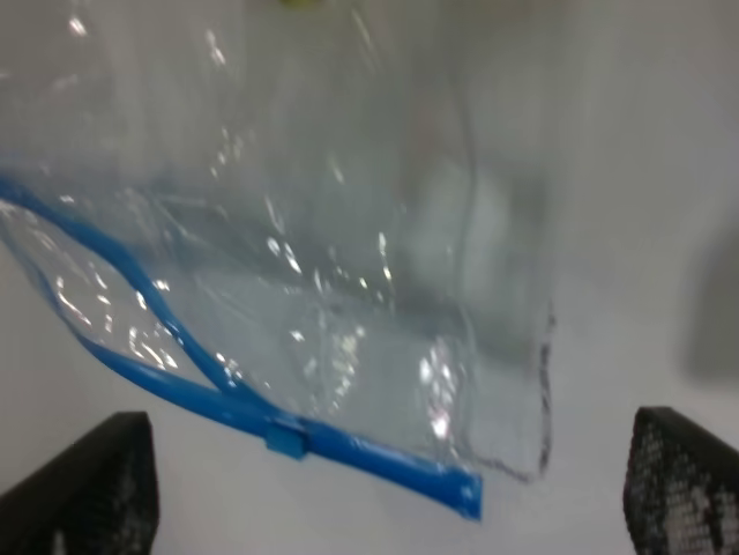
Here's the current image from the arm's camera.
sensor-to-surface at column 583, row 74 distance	14.1cm
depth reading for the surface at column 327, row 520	21.8cm
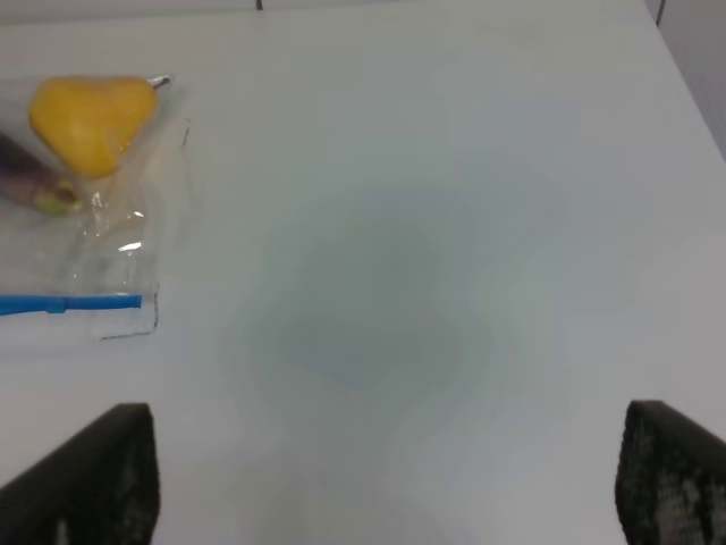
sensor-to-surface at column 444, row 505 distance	37.4cm
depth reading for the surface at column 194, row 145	59.3cm
